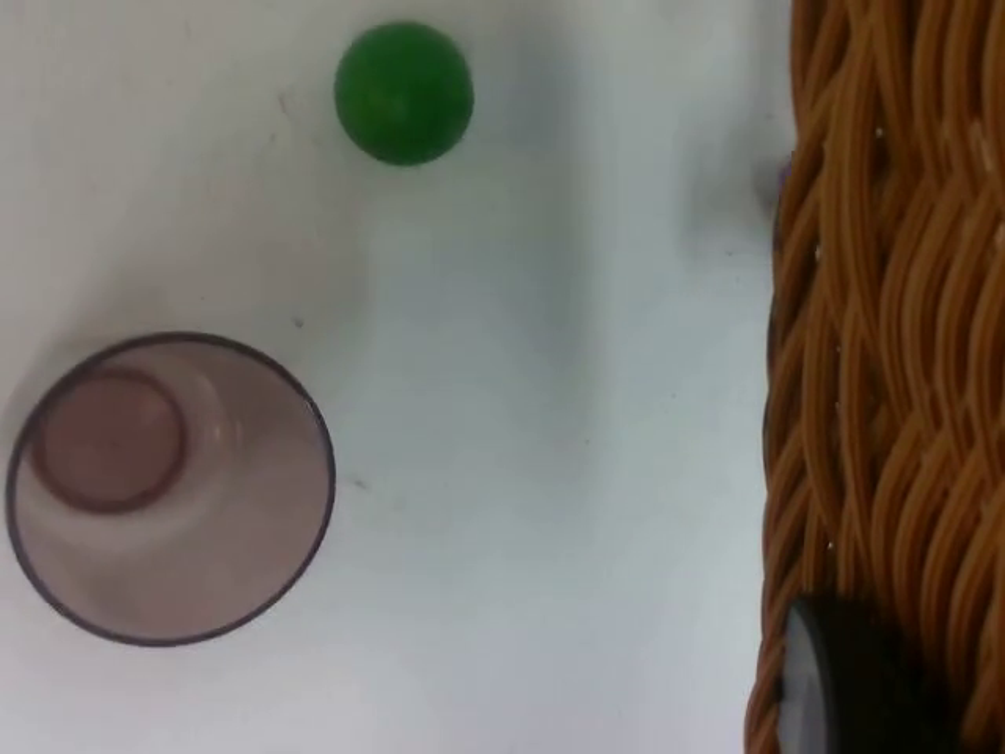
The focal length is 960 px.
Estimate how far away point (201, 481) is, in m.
0.308
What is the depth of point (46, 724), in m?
0.291
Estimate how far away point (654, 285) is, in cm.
40.2
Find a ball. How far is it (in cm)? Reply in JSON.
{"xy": [404, 93], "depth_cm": 30.2}
